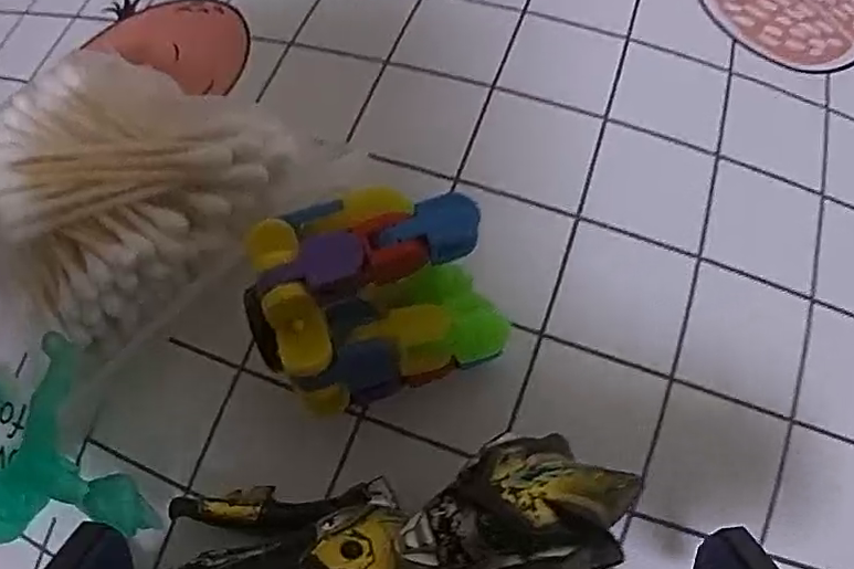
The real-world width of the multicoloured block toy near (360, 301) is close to 3.7 cm.
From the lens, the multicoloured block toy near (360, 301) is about 11.4 cm away.
